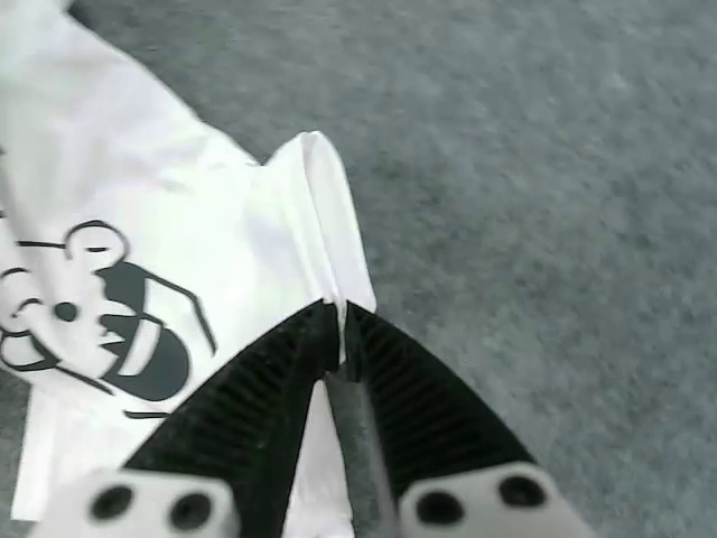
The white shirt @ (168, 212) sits 242 mm from the camera.
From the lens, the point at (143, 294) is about 245 mm away.
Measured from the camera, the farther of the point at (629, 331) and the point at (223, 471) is the point at (629, 331).
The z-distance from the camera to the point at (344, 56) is 251 mm.
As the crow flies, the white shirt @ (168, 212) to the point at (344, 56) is 114 mm.
